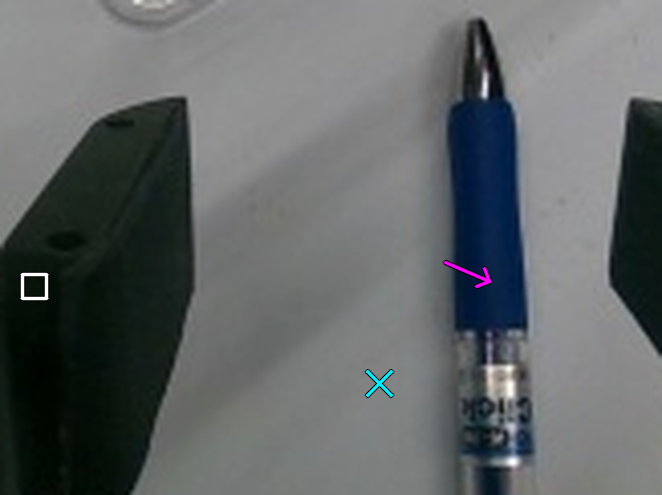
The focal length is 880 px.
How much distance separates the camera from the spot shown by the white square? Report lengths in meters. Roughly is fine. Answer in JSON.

{"estimate_m": 0.07}

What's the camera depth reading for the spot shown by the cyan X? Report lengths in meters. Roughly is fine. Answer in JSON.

{"estimate_m": 0.15}

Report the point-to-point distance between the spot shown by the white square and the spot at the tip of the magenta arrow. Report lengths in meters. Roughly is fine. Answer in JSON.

{"estimate_m": 0.09}

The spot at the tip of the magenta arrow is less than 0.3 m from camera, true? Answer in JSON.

{"estimate": true}

